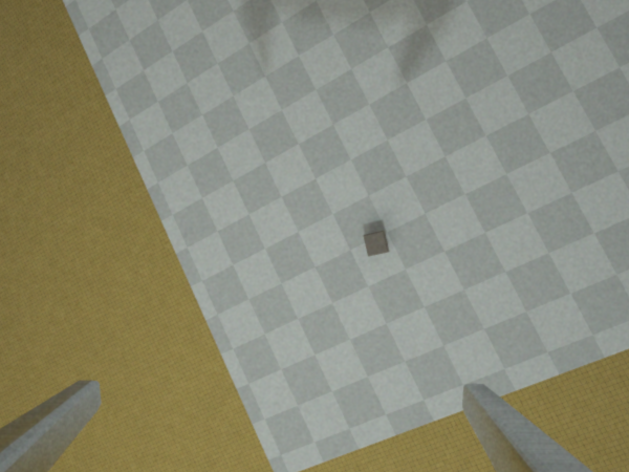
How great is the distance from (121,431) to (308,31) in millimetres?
1486

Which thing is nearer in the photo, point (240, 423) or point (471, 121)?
point (471, 121)

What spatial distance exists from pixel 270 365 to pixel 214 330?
0.072 m

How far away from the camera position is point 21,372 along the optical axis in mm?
1501

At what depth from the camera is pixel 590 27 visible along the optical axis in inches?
14.23

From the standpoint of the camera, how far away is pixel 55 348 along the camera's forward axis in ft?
4.812

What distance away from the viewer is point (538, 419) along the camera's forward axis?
1.126m

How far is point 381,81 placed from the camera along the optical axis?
0.401 metres

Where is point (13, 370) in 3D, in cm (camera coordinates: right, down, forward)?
(-111.4, 49.8, 150.9)

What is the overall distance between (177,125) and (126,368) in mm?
1221

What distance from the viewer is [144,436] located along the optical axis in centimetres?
139.3

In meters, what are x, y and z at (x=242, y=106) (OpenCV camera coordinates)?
(-0.076, -0.137, 0.433)

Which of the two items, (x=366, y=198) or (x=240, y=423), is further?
(x=240, y=423)

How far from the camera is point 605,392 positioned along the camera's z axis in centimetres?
109.0

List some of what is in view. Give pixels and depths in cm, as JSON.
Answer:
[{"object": "block", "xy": [375, 243], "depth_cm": 38.7}]

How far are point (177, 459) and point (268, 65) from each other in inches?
54.36

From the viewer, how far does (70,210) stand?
1.444 m
